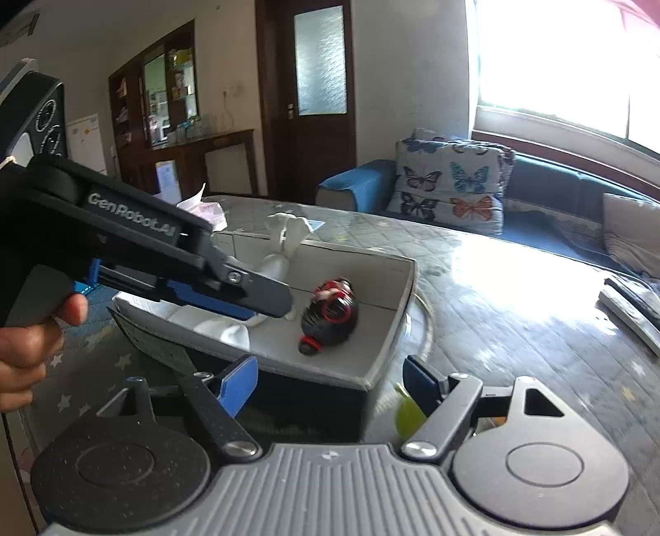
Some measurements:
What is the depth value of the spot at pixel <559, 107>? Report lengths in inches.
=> Roughly 64in.
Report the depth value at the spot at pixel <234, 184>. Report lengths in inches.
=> About 106in from the camera.
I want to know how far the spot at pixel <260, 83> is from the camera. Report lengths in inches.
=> The camera is 82in from the spot at pixel <260, 83>.
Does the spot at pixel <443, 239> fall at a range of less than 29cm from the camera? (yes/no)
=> no
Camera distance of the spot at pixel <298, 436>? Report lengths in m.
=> 0.23m.
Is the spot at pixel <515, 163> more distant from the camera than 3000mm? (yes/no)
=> no
